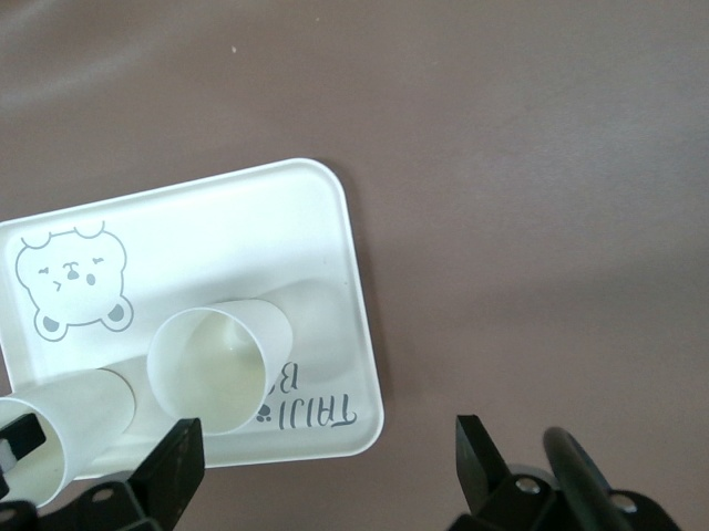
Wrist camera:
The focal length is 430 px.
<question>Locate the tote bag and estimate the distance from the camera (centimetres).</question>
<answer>I can't find the tote bag in this picture.</answer>
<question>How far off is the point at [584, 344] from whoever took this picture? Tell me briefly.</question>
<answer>Close to 29.6 centimeters.</answer>
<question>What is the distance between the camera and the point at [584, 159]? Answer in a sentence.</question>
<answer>It's roughly 28.4 centimeters from the lens.</answer>
